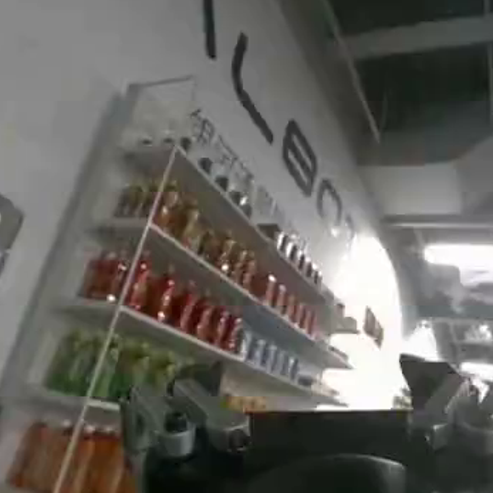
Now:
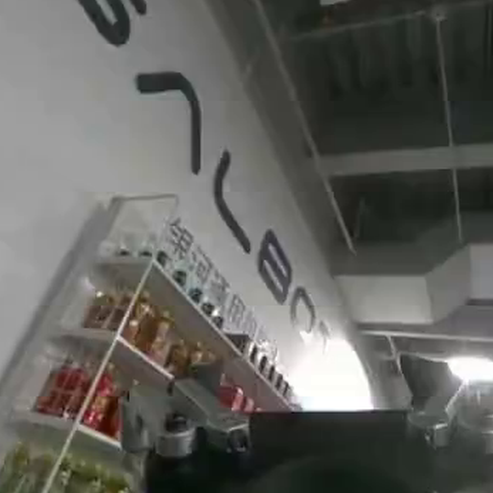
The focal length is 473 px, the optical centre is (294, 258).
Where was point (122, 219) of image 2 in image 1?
[142, 107]
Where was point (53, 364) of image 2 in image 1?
[91, 253]
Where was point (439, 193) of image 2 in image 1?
[472, 73]
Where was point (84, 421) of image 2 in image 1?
[126, 303]
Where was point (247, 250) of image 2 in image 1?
[270, 141]
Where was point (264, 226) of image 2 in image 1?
[287, 116]
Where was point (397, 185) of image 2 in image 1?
[426, 65]
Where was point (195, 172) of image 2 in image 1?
[211, 57]
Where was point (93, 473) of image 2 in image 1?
[140, 352]
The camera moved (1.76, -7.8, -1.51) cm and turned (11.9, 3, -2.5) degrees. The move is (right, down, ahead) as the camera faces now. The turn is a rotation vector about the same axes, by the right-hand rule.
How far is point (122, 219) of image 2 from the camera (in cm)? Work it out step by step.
Same point in image 1: (142, 107)
Lens distortion: small
Corrected for the turn = (142, 107) rotated by (-11.9, -3, 2.5) degrees = (126, 201)
Disparity in y = 201 − 219 = -18 px
Pixels from centre = 201 − 258 = -57 px
Depth = (focal length × move down − pixels from centre × move ahead) / disparity = (473 × (-7.8) − (-57) × (-1.51)) / (-18) = (-3689.4 − 86.07) / (-18) = -3775.47 / (-18) = 209.7 cm
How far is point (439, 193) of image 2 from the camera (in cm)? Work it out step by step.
Same point in image 1: (472, 73)
Lens distortion: small
Corrected for the turn = (472, 73) rotated by (-11.9, -3, 2.5) degrees = (441, 188)
Disparity in y = 188 − 193 = -5 px, too small to triangulate
Estimated depth ≈ 501.8 cm
